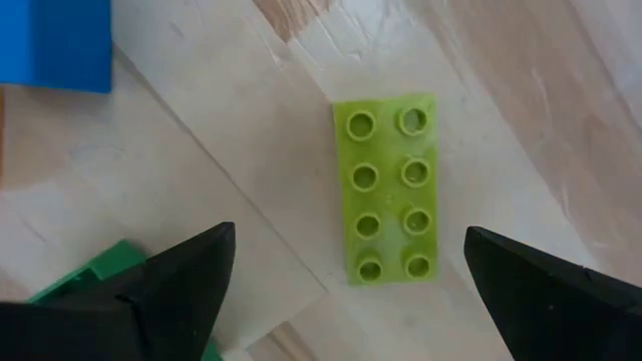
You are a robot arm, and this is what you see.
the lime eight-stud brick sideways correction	Right by 11 mm
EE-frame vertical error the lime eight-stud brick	Up by 17 mm
